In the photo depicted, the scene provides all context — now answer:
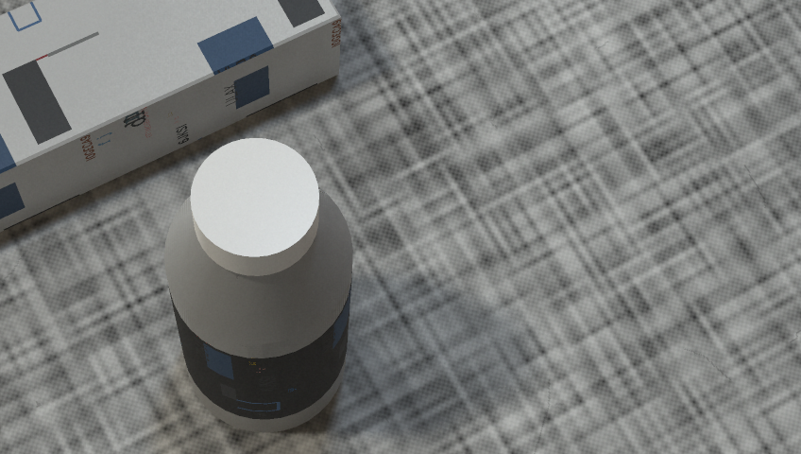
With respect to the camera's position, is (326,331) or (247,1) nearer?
(326,331)

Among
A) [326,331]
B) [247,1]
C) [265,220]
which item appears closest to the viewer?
[265,220]

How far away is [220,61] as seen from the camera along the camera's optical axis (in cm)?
51.3

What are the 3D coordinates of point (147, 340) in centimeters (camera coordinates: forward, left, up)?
(52.2, 7.6, -3.4)

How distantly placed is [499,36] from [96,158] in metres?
0.137

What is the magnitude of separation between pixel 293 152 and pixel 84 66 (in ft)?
0.404

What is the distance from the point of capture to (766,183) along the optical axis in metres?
0.551

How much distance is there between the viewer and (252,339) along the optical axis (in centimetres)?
43.2

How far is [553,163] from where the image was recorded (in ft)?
1.803

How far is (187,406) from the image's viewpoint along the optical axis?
51.5 cm

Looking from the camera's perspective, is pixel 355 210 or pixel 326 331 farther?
pixel 355 210

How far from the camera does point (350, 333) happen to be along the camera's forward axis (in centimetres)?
52.6

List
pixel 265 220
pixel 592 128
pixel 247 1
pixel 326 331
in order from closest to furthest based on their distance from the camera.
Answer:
pixel 265 220 → pixel 326 331 → pixel 247 1 → pixel 592 128

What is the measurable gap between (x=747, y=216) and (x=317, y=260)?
17.8cm

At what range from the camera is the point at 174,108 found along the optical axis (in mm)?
517

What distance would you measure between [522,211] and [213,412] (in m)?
0.115

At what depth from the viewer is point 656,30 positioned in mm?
569

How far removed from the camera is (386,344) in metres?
0.525

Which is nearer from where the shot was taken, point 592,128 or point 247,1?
point 247,1

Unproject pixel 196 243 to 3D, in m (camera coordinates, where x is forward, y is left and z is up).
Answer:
(0.421, 0.049, -0.004)

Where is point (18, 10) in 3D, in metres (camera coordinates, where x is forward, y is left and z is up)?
(0.515, 0.113, 0.064)

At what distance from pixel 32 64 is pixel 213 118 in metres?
0.059

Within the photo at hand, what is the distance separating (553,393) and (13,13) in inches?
7.72
